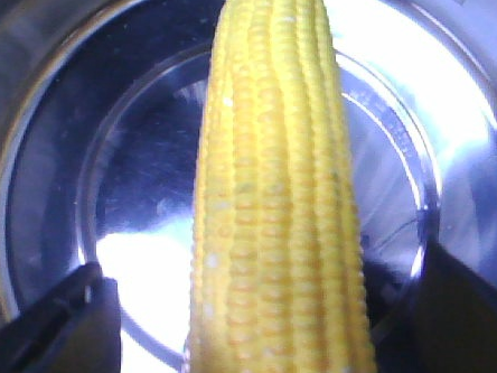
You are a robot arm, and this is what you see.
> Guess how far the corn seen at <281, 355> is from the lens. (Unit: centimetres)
11.0 cm
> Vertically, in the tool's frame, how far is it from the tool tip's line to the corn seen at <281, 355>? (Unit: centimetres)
0.6 cm down
